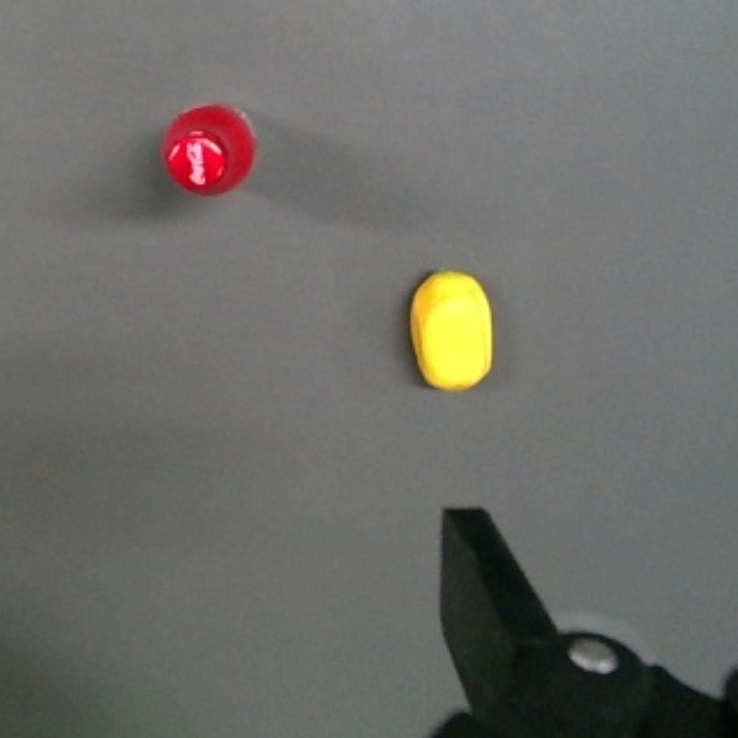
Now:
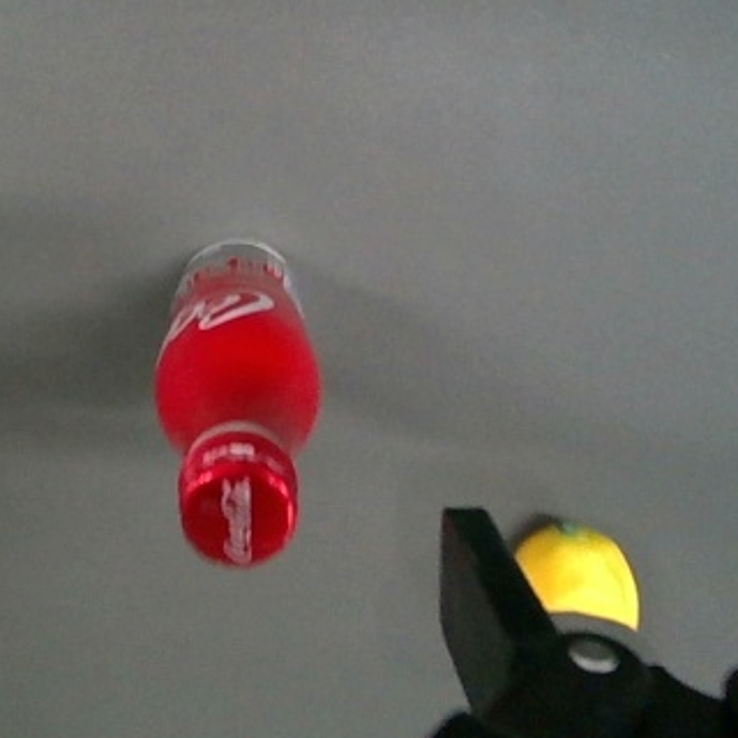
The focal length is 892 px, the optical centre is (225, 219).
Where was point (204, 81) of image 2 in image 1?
[187, 6]
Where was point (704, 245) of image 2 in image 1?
[515, 83]
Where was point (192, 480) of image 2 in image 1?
[174, 152]
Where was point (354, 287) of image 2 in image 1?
[292, 128]
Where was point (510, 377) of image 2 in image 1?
[400, 180]
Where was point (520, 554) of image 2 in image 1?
[418, 298]
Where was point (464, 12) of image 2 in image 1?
out of view
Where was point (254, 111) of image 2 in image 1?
[220, 21]
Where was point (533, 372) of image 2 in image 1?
[414, 176]
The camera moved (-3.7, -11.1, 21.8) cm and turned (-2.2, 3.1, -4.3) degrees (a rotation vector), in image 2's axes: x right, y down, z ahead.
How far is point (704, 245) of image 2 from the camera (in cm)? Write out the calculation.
In image 1: (515, 83)
Lens distortion: small
Without the rotation = (515, 83) rotated by (2.2, -3.1, 4.3) degrees = (475, 70)
Parallax in x = 475 − 704 = -229 px
Pixels from centre = 475 − 225 = 250 px
Depth = (focal length × move right − pixels from centre × move ahead) / parallax = (892 × (-3.7) − 250 × 21.8) / (-229) = (-3300.4 − 5450) / (-229) = -8750.4 / (-229) = 38.2 cm
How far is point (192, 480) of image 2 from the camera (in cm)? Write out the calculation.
In image 1: (174, 152)
Lens distortion: small
Without the rotation = (174, 152) rotated by (2.2, -3.1, 4.3) degrees = (132, 112)
Parallax in y = 112 − 480 = -368 px
Pixels from centre = 112 − 219 = -107 px
Depth = (focal length × move down − pixels from centre × move ahead) / parallax = (892 × (-11.1) − (-107) × 21.8) / (-368) = (-9901.2 − (-2332.6)) / (-368) = -7568.6 / (-368) = 20.6 cm
